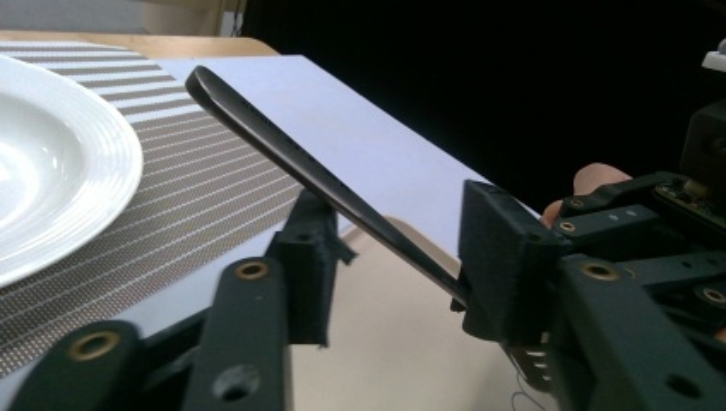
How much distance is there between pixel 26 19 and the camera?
167.6cm

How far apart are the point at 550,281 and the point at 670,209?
99 mm

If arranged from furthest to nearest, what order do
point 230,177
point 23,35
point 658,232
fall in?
point 23,35 > point 230,177 > point 658,232

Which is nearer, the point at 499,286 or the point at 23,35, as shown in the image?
the point at 499,286

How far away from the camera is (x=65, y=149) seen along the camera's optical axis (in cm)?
23.3

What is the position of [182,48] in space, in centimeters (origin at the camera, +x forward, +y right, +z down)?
(47.6, -23.3, -20.2)

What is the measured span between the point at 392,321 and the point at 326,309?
0.18m

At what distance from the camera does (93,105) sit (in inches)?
9.95

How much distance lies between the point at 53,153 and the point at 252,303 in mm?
251

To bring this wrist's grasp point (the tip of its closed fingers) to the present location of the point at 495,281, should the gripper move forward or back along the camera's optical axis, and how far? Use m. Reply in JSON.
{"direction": "back", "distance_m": 0.021}

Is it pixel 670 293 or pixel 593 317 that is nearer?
pixel 593 317

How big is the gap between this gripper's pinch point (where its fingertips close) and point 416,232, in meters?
0.22

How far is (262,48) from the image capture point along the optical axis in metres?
0.59

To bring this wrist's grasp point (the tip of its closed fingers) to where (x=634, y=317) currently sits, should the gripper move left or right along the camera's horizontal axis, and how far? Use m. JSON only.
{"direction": "right", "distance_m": 0.035}

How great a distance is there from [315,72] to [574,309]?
0.55 metres

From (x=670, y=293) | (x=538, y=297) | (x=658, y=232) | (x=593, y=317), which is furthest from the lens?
(x=658, y=232)

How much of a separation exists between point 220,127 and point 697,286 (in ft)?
1.17

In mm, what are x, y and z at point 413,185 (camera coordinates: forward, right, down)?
(416, 56, -22)

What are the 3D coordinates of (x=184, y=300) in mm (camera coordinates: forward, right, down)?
(211, -102, 54)

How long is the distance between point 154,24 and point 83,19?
0.32m

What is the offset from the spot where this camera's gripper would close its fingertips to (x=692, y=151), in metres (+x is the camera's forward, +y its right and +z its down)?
(0.024, 0.111, -0.022)

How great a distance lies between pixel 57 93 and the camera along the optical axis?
25.0cm

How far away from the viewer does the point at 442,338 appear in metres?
0.26

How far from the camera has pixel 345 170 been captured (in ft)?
1.26

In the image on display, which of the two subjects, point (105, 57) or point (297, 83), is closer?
point (105, 57)

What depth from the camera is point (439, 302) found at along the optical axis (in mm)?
286

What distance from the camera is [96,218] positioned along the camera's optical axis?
190 millimetres
